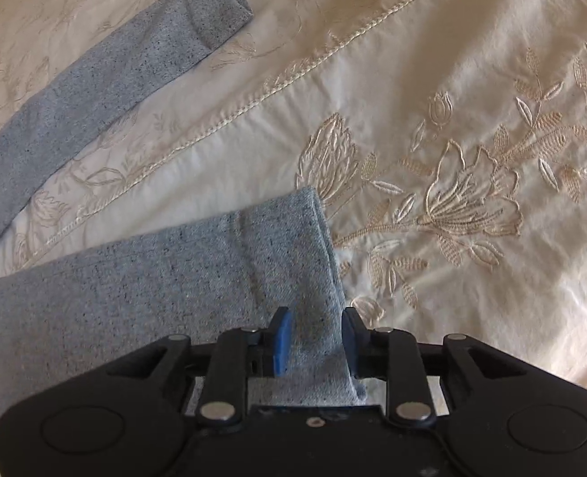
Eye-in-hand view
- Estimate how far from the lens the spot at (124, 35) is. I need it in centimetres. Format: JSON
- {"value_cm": 28.7}
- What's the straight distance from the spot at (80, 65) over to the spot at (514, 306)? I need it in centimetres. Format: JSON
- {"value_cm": 46.9}
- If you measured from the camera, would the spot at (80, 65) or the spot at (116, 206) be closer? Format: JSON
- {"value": "spot at (116, 206)"}
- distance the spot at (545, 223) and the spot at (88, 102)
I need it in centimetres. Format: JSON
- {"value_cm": 40.7}
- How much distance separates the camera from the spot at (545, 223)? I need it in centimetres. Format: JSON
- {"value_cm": 14.7}
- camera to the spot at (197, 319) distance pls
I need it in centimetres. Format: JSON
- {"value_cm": 20.2}
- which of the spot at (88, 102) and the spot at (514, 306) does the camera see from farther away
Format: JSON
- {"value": "spot at (88, 102)"}
